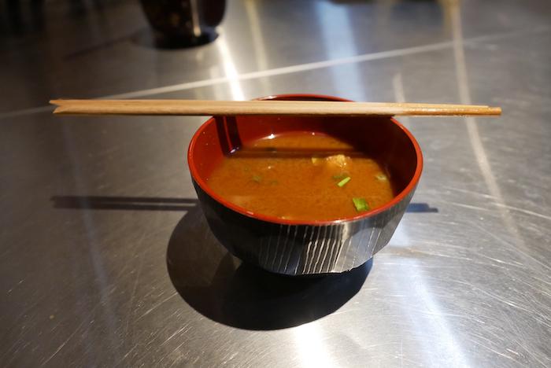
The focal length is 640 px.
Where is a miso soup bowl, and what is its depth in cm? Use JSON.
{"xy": [305, 234], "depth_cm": 28.9}
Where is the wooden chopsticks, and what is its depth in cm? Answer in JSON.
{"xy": [257, 106], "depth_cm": 34.2}
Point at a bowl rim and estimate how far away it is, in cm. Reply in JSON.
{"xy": [304, 222], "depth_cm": 28.4}
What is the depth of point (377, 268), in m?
0.362
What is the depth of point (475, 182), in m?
0.428
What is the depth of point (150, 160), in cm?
45.9
